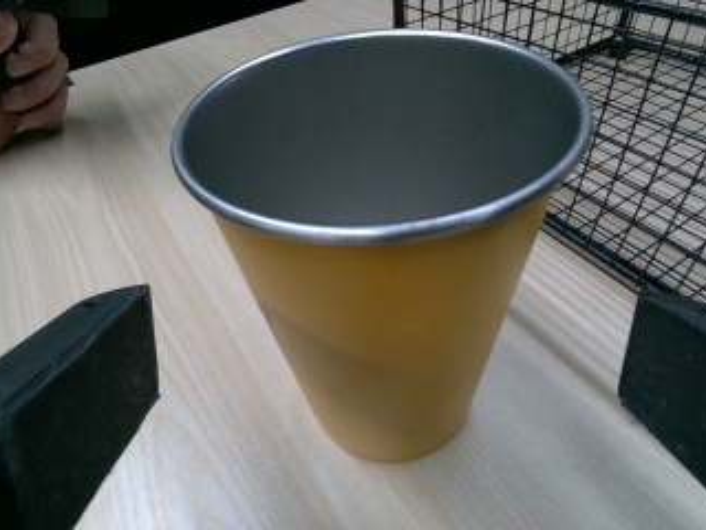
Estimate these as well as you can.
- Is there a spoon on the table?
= No, there isn't one in view.
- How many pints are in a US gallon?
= Eight pints.
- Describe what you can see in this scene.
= A yellow metal cup with a silver rim stands on a pale wood-grain table, between two dark gripper jaws. A black wire mesh basket is behind it on the right, and part of a person's hand shows at the upper left.
- Which one is deeper in the image, pixel 411,266 or pixel 217,425?
= pixel 217,425
- Estimate the camera's range to pixel 89,266. (in inches) Just the number.
= 9.5
- Is pixel 557,323 further away from the camera than the cup at 380,241? (yes/no)
= yes
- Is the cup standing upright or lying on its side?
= It's standing upright.
